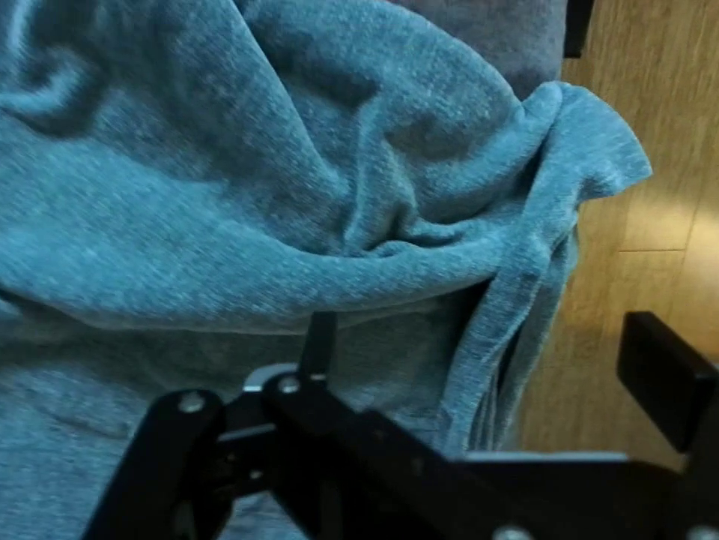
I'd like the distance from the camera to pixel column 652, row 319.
14.7 centimetres
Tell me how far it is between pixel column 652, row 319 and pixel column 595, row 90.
86.4 centimetres
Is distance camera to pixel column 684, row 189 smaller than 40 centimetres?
no
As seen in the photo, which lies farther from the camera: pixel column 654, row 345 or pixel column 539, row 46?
pixel column 539, row 46
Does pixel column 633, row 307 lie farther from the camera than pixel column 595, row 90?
yes
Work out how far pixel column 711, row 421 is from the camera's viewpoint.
9.4 centimetres
